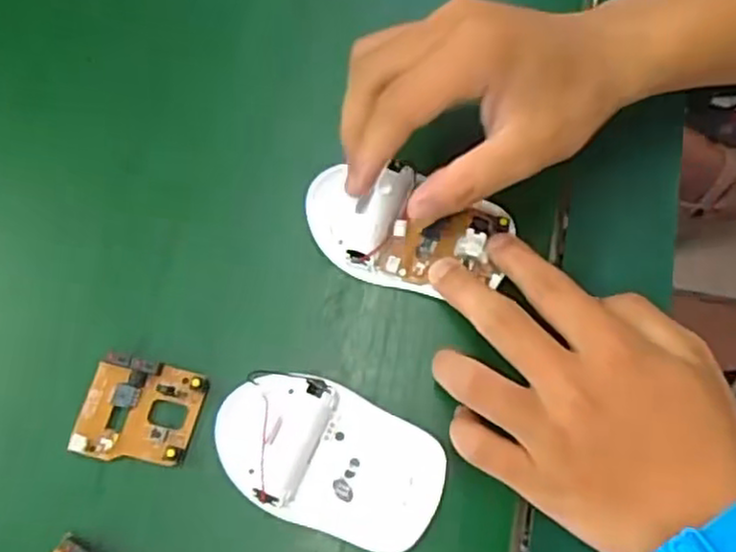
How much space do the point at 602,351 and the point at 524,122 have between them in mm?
96

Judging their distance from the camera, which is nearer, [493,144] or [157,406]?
[493,144]

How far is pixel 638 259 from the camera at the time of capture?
347 millimetres

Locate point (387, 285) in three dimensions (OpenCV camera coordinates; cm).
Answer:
(0.9, 0.4, 34.1)

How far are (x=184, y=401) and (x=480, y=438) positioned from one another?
131 millimetres

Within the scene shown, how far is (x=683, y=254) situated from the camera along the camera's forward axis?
3.770 feet

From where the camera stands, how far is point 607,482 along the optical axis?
0.270 meters

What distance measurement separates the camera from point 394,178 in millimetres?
339

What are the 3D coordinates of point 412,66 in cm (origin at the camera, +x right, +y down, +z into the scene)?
(1.8, -8.3, 28.9)

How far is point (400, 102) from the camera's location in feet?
0.951

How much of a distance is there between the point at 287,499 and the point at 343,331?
0.078 meters

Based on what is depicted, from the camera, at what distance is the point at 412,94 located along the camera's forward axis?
28.8 centimetres

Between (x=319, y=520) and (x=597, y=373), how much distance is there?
13.0 cm

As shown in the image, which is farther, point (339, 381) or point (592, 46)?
point (339, 381)

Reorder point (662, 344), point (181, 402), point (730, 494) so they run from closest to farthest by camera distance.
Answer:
point (730, 494) → point (662, 344) → point (181, 402)

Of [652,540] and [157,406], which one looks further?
[157,406]

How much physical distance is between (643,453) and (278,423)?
147 mm

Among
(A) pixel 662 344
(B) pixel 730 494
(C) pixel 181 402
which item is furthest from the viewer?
(C) pixel 181 402

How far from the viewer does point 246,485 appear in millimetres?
311

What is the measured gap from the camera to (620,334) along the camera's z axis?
0.282 meters

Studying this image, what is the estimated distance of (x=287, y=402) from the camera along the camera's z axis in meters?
0.317

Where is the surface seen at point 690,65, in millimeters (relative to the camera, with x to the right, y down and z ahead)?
(140, -92, 310)

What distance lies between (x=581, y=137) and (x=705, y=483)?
0.145 m
